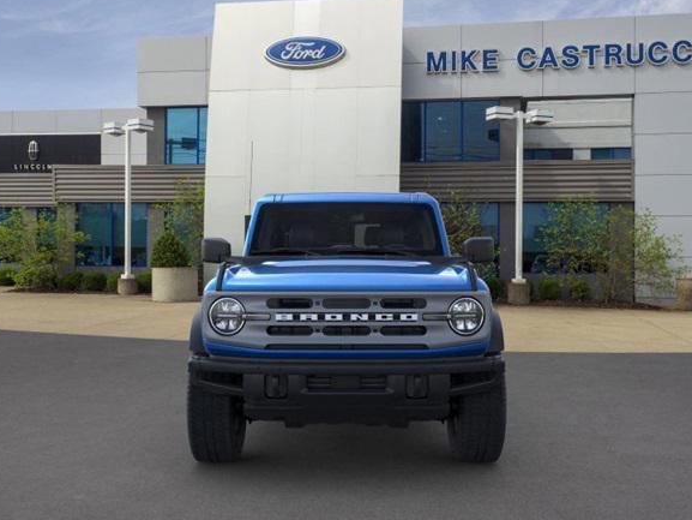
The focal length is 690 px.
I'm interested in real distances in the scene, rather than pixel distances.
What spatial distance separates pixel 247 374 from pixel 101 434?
7.20ft

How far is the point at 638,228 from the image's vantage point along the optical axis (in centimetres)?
2054

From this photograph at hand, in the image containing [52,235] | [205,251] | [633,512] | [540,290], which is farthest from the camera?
[52,235]

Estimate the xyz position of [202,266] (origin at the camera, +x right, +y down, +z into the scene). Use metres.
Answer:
(-4.76, 0.20, 22.85)

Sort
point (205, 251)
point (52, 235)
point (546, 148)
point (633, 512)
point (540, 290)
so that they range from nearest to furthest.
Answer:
point (633, 512) < point (205, 251) < point (540, 290) < point (52, 235) < point (546, 148)

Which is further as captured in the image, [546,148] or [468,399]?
[546,148]

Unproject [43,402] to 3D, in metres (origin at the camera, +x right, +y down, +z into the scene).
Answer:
(-2.99, 1.41, 6.84)

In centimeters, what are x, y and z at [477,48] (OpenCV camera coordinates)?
(430, -688, 2250)

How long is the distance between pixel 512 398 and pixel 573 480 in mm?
2695

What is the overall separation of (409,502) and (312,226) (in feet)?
7.93

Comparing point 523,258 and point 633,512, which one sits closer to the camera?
point 633,512

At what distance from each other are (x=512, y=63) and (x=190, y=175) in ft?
38.1

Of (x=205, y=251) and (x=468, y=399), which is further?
(x=205, y=251)

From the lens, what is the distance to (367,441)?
5.46 meters

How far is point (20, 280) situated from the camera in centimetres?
2334

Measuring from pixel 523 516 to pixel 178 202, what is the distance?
21330mm

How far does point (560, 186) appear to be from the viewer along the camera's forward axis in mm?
21918

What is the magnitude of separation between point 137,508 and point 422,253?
280 cm

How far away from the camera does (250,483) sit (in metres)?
4.41

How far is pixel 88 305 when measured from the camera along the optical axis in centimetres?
1816

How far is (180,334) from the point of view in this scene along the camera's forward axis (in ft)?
40.3

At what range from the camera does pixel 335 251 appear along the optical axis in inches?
213

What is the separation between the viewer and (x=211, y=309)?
4360mm
